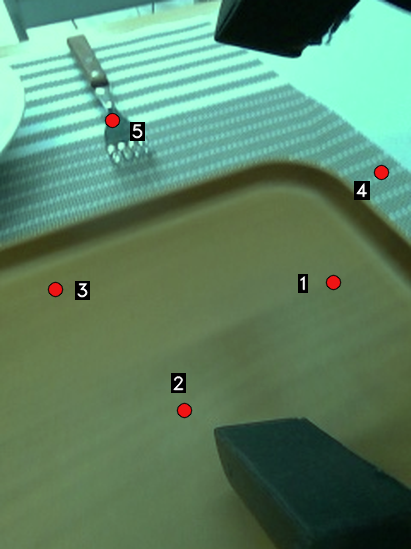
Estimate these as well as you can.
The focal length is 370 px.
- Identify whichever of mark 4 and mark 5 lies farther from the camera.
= mark 5
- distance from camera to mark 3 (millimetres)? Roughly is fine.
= 154
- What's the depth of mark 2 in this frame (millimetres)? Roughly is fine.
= 123
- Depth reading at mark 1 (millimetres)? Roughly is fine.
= 155
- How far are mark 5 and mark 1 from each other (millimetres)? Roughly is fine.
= 174
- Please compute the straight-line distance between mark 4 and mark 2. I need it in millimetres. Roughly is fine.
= 165
